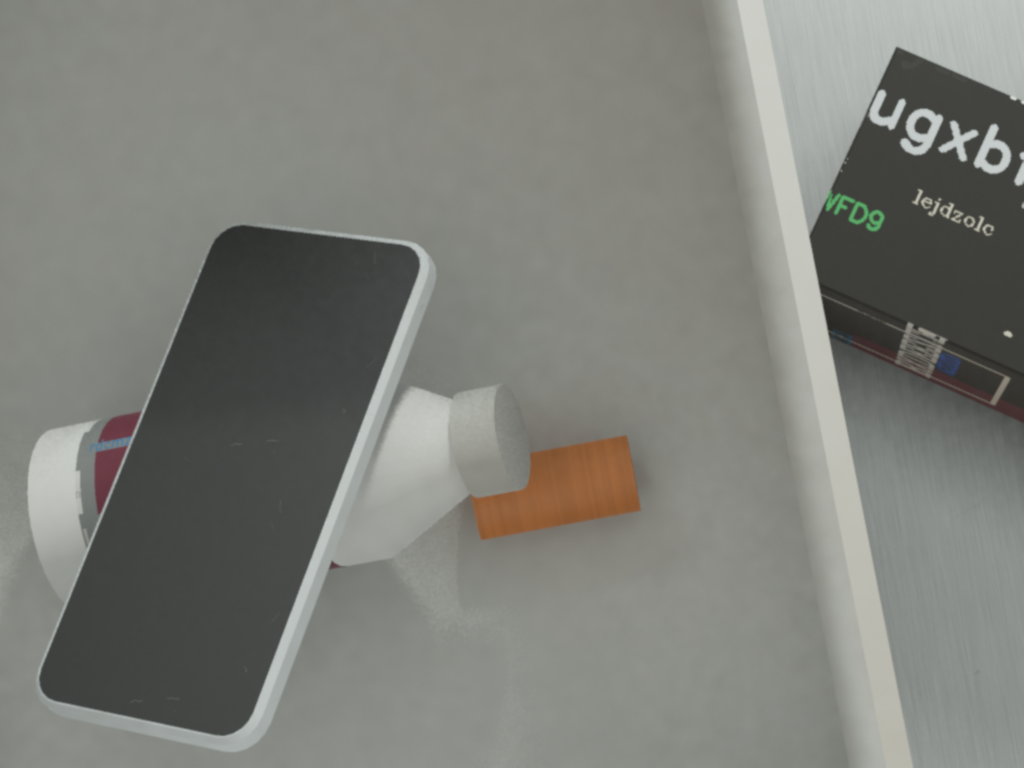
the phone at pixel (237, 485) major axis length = 15 centimetres.
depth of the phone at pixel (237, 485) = 92 centimetres.
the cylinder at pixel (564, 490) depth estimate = 97 centimetres.
